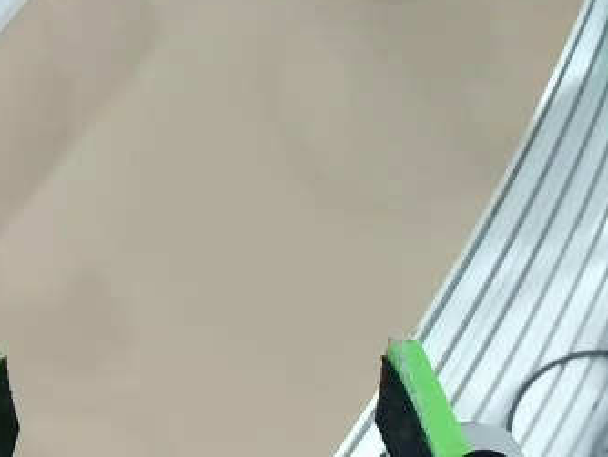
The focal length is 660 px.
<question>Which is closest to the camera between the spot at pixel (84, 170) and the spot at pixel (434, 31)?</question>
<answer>the spot at pixel (84, 170)</answer>
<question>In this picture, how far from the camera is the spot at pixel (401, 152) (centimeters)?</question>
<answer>49.9 cm</answer>
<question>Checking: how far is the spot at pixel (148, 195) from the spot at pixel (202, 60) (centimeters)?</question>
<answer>11.4 cm</answer>
